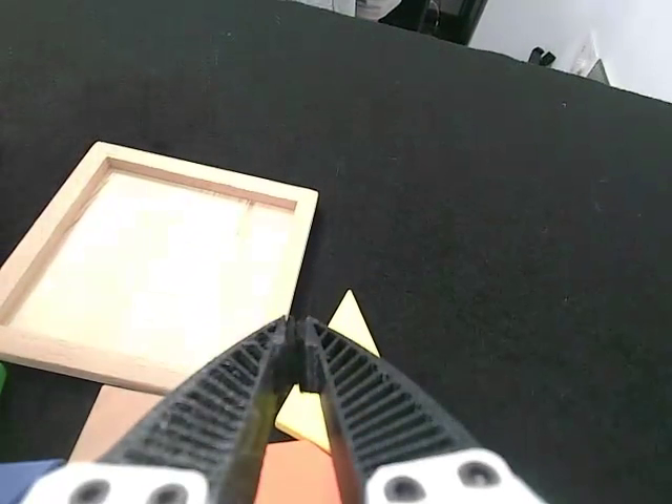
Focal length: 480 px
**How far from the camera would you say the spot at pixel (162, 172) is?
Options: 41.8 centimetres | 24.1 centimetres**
24.1 centimetres

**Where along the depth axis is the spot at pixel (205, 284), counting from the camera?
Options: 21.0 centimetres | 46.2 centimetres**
21.0 centimetres

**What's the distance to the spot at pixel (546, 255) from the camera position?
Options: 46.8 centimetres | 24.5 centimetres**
24.5 centimetres

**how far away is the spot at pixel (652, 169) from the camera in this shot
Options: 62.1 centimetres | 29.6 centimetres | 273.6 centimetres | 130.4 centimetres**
29.6 centimetres

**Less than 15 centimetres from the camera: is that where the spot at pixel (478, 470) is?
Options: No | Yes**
Yes

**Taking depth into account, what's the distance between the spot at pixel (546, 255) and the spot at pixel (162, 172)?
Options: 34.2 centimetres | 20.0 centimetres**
20.0 centimetres

